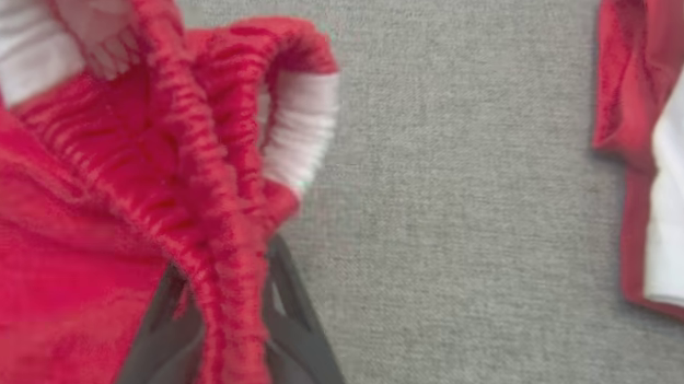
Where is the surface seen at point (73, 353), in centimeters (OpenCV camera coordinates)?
(-6.4, 3.9, 11.9)

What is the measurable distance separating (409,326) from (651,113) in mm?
90

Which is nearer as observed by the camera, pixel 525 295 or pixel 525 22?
pixel 525 295

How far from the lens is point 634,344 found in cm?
14.2

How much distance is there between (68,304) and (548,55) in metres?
0.168

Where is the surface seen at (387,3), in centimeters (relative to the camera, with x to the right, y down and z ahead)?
(1.5, -6.9, 20.7)

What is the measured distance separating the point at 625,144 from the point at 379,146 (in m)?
0.064

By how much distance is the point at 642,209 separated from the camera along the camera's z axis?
0.157 meters

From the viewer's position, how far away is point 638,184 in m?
0.162

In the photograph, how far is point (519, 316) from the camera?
14.4cm

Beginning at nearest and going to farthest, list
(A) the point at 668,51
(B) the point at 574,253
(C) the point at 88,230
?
(C) the point at 88,230 → (B) the point at 574,253 → (A) the point at 668,51

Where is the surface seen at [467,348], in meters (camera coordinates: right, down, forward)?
(0.029, 0.038, 0.139)

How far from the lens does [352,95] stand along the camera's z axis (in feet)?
0.590

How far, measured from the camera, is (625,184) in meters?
0.166

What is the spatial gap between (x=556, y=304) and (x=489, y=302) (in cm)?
1.6

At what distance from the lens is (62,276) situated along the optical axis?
0.426 ft

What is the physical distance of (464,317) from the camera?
0.142 m

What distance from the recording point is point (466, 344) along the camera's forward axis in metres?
0.139

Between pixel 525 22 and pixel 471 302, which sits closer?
pixel 471 302

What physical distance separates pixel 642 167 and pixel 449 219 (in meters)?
0.051

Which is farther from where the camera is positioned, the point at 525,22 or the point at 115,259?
the point at 525,22

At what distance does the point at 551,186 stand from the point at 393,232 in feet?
0.151

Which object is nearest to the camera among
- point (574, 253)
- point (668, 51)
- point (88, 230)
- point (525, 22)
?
point (88, 230)
